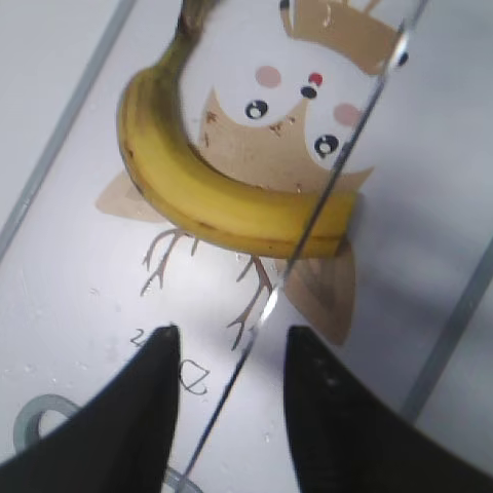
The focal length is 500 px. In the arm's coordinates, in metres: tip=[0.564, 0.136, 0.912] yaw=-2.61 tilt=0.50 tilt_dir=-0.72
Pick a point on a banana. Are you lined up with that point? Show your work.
Banana: pixel (200, 175)
Spot straight below the gripper: (271, 328)
Error right in the picture ≈ -0.029 m
Error up in the picture ≈ 0.071 m
Picture right, in the arm's axes = (cos(yaw), sin(yaw)) = (cos(-2.61), sin(-2.61)) = (-0.862, -0.507)
Picture up, in the arm's axes = (-sin(yaw), cos(yaw)) = (0.507, -0.862)
Move = error right × picture right + error up × picture up = -0.029 × (-0.862, -0.507) + 0.071 × (0.507, -0.862) = (0.061, -0.046) m
Goal = tip + move = (0.564, 0.136) + (0.061, -0.046) = (0.625, 0.090) m
Distance to move = √(0.061² + (-0.046)²) = 0.076 m
Lined up (within 0.02 m)? 0.076 ≥ 0.02, so no
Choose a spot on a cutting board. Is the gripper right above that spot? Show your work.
Cutting board: pixel (46, 309)
Spot straight below the gripper: (271, 328)
Error right in the picture ≈ -0.117 m
Error up in the picture ≈ 0.007 m
Picture right, in the arm's axes = (cos(yaw), sin(yaw)) = (cos(-2.61), sin(-2.61)) = (-0.862, -0.507)
Picture up, in the arm's axes = (-sin(yaw), cos(yaw)) = (0.507, -0.862)
Move = error right × picture right + error up × picture up = -0.117 × (-0.862, -0.507) + 0.007 × (0.507, -0.862) = (0.104, 0.053) m
Goal = tip + move = (0.564, 0.136) + (0.104, 0.053) = (0.668, 0.189) m
Distance to move = √(0.104² + 0.053²) = 0.117 m
Lined up (within 0.02 m)? 0.117 ≥ 0.02, so no
